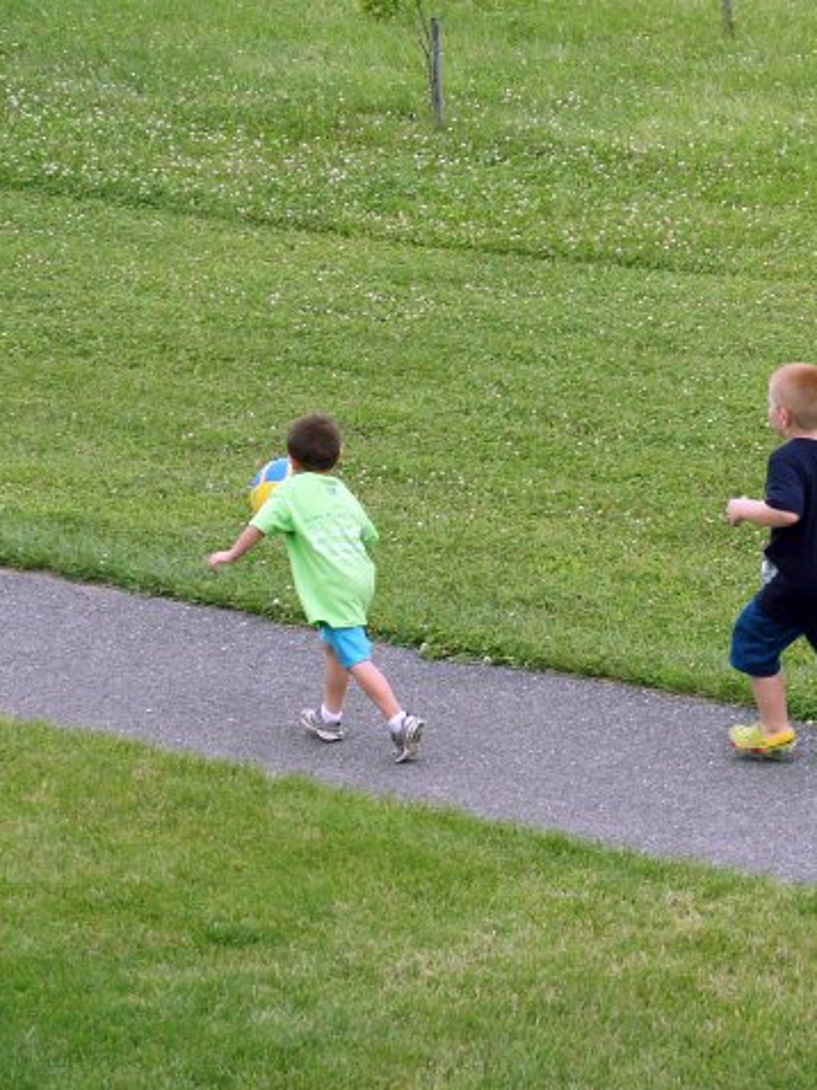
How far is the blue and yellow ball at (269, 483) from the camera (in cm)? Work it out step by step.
Edges: (289, 459), (249, 505)
Actual size ≈ 21.4 cm
Size in pixels = √((289 - 249)² + (505 - 459)²) = 61 px
Focal length ≈ 4320 px
Distance from the camera = focal length × actual size / size in pixels = 4320 × 21.4 / 61 = 1515.5 cm
